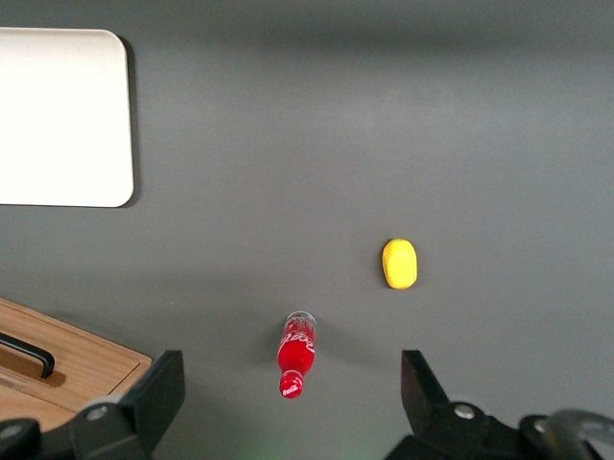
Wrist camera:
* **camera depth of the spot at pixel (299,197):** 59 cm
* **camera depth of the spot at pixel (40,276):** 62 cm
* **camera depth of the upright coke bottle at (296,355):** 51 cm
